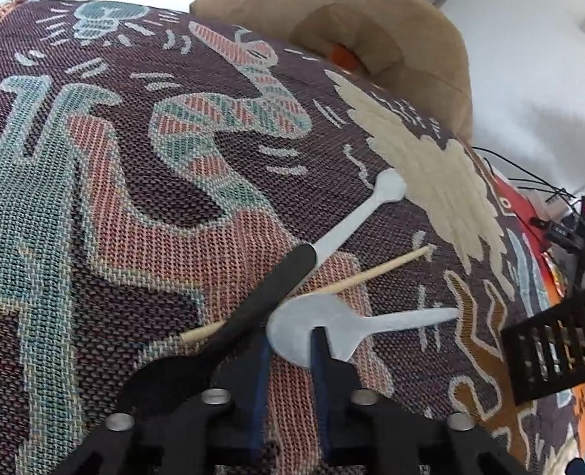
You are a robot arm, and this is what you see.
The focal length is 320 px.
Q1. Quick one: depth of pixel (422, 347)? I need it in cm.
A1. 17.1 centimetres

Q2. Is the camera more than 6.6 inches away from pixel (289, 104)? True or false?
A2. true

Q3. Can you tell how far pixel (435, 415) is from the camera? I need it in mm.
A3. 149 millimetres

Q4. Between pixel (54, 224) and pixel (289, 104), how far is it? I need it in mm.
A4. 195 millimetres

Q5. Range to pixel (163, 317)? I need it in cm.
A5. 11.5 centimetres

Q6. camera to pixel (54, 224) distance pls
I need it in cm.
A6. 10.8 centimetres

